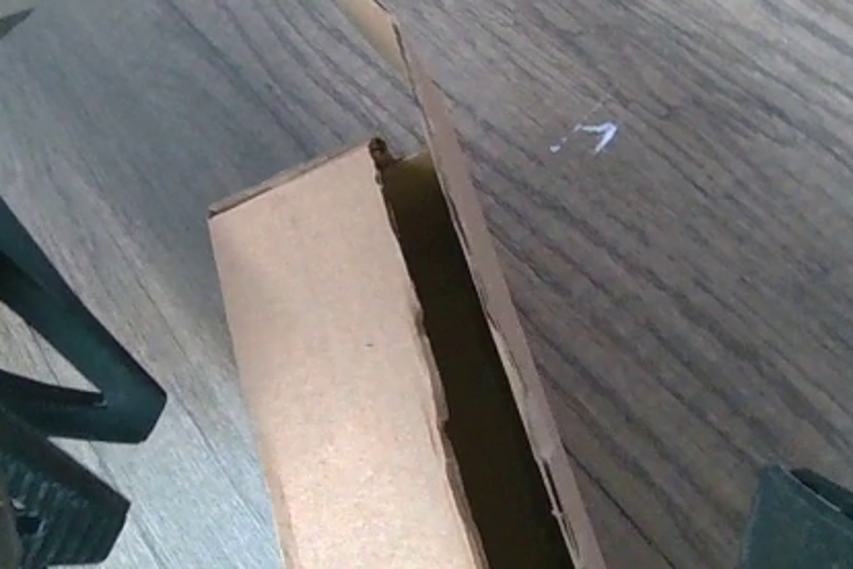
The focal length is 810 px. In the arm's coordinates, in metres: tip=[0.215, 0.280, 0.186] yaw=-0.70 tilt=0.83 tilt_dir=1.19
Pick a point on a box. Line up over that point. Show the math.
Box: at (446, 567)
Where the gripper would land: (556, 514)
Error right in the image ≈ -0.012 m
Error up in the image ≈ -0.010 m
Image right, in the arm's axes = (cos(yaw), sin(yaw)) = (cos(-0.70), sin(-0.70)) = (0.765, -0.644)
Image up, in the arm's axes = (-sin(yaw), cos(yaw)) = (0.644, 0.765)
Move = error right · image right + error up · image up = -0.012 · (0.765, -0.644) + (-0.010) · (0.644, 0.765) = (-0.016, 0.000) m
New position = tip + move = (0.215, 0.280) + (-0.016, 0.000) = (0.199, 0.280) m
Distance to move = √((-0.016)² + 0.000²) = 0.016 m
Lined up already (within 0.02 m)? 0.016 < 0.02, so yes
